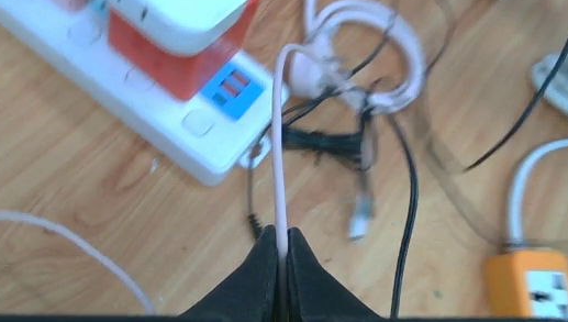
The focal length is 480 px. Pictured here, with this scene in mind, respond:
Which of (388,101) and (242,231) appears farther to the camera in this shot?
(388,101)

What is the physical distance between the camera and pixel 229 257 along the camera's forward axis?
28.5 cm

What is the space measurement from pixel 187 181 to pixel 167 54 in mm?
82

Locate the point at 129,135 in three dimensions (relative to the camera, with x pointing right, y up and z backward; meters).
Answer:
(-0.096, 0.015, -0.293)

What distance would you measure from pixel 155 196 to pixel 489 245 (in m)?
0.242

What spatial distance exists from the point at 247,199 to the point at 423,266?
0.131 m

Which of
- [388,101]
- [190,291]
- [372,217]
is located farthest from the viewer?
[388,101]

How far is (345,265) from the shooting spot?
0.307 meters

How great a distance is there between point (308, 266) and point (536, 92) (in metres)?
0.403

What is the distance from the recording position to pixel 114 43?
0.887 feet

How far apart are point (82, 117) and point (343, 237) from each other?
0.181 m

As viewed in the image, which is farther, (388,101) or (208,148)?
(388,101)

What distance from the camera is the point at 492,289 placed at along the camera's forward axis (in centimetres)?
32.7

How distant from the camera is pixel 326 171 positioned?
328 mm

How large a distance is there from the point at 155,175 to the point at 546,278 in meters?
0.267

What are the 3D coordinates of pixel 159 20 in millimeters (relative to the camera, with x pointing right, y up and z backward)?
(-52, 59, -201)

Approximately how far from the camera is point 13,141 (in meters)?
0.270

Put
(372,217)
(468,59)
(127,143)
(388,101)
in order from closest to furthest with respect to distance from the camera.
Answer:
(127,143)
(372,217)
(388,101)
(468,59)

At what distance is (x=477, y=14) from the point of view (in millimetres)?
441

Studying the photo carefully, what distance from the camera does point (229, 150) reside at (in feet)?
0.913

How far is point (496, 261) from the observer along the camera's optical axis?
0.329 metres

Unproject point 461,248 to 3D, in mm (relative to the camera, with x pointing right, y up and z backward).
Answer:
(129, -64, -341)

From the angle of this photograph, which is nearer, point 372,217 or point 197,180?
point 197,180
